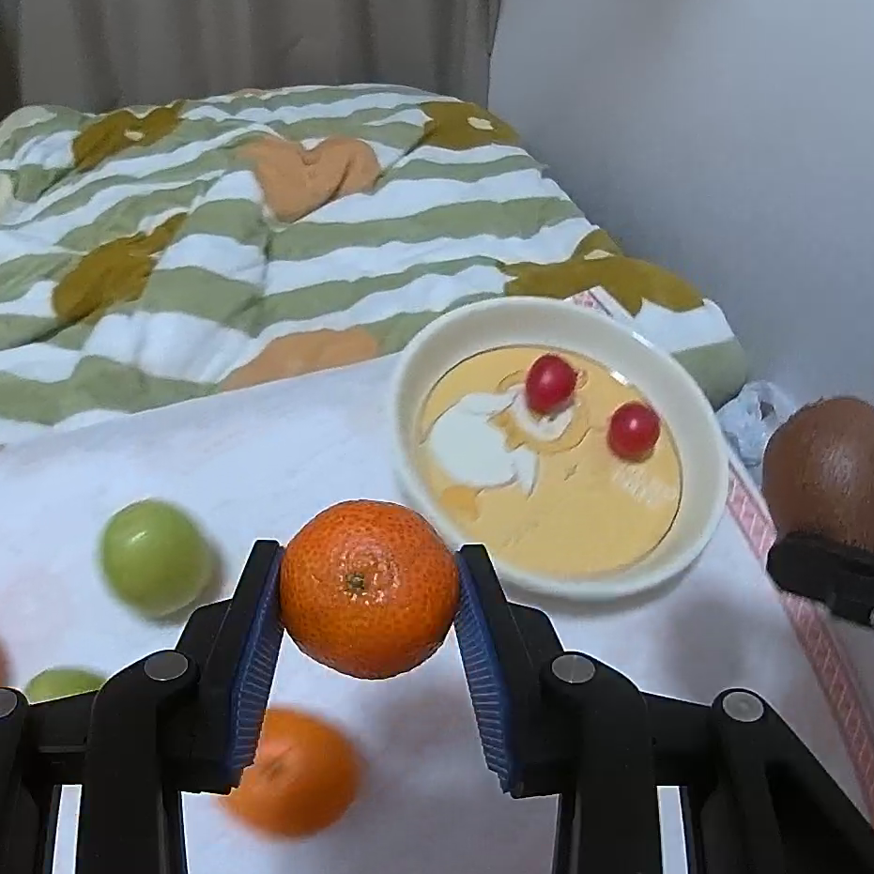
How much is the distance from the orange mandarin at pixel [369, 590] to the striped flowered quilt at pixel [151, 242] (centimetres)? 72.9 centimetres
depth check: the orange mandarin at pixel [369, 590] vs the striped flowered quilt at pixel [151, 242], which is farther the striped flowered quilt
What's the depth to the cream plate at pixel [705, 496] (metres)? 0.281 metres
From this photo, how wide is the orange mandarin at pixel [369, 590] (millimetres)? 33 millimetres
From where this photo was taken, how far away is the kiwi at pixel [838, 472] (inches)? 4.5 inches
